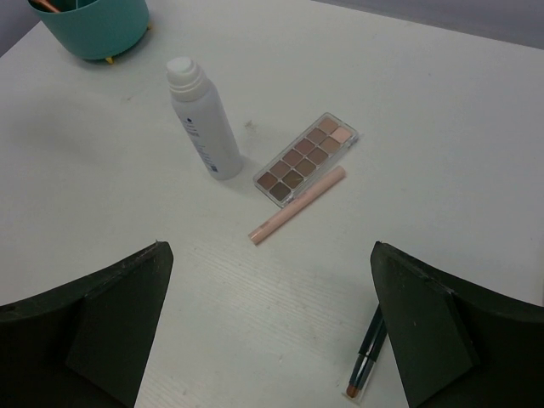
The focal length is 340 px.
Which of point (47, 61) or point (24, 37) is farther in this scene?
point (24, 37)

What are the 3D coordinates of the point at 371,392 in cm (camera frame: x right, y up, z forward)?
(8.8, -16.3, 28.5)

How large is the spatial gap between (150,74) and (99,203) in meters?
0.22

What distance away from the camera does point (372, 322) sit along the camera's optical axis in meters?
0.30

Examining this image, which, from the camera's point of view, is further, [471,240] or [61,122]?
[61,122]

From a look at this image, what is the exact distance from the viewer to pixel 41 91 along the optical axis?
515 mm

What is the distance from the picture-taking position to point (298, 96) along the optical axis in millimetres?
441

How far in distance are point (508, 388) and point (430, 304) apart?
0.03 m

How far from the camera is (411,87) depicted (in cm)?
42.3

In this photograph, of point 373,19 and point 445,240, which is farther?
point 373,19

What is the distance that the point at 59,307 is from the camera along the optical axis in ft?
0.25

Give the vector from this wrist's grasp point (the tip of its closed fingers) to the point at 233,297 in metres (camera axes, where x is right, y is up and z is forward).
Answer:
(-0.036, -0.074, 0.187)

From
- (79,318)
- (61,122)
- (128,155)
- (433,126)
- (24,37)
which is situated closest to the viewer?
(79,318)

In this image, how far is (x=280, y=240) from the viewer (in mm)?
356

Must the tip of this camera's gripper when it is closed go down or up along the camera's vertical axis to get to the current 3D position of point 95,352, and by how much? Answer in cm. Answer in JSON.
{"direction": "down", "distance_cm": 1.8}

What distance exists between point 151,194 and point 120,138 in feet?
0.35

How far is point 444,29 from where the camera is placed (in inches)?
18.14

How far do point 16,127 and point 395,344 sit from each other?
1.898 feet

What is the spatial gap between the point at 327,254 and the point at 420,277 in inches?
9.69

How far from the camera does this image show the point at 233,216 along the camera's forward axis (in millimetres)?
376

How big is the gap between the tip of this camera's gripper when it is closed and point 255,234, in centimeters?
20.6

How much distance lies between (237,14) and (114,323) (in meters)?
0.55

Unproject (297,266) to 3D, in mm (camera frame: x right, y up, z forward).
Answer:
(29, -65, 341)

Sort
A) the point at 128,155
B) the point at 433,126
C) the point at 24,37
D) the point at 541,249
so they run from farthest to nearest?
the point at 24,37 > the point at 128,155 > the point at 433,126 > the point at 541,249

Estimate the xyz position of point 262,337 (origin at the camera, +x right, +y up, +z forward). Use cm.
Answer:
(-0.6, -12.8, 31.6)

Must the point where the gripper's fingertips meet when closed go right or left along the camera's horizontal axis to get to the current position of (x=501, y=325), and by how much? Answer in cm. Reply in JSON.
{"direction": "right", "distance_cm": 4.5}

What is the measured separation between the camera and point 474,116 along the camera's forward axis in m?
0.39
